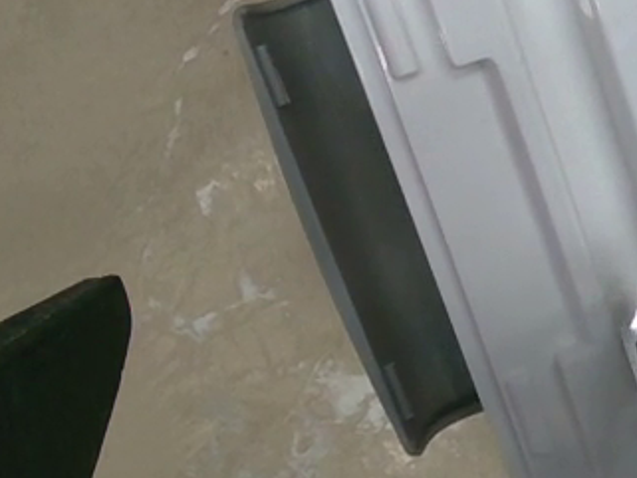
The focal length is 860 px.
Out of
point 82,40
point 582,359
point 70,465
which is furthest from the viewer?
point 82,40

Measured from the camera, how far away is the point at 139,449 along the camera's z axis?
34.4 cm

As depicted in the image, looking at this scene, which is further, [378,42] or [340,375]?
[340,375]

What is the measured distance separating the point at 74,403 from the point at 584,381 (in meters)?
0.086

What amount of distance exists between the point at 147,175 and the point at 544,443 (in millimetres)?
203

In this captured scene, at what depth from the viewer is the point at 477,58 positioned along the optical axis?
0.463 ft

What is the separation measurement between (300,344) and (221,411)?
0.133 feet

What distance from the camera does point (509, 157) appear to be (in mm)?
145

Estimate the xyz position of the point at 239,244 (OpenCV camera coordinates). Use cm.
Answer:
(-2.8, 0.2, 32.2)

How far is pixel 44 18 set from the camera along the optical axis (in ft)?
1.032

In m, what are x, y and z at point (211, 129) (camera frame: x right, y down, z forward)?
(-0.038, -0.040, 0.315)

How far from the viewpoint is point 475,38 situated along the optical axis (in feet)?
0.461

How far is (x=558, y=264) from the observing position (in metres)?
0.148

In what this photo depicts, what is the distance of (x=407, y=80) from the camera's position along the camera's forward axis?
0.475 ft

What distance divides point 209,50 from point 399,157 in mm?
176

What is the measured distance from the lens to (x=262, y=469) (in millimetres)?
339

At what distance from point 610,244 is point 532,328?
0.020m

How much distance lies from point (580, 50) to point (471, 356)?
5.8 centimetres

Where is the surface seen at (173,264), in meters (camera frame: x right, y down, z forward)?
(-0.052, 0.009, 0.327)

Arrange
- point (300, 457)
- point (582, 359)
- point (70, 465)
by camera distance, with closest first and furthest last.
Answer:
point (70, 465)
point (582, 359)
point (300, 457)

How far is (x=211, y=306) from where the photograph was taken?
0.328m

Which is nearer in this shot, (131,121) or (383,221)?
(383,221)

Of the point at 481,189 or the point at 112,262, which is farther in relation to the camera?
the point at 112,262
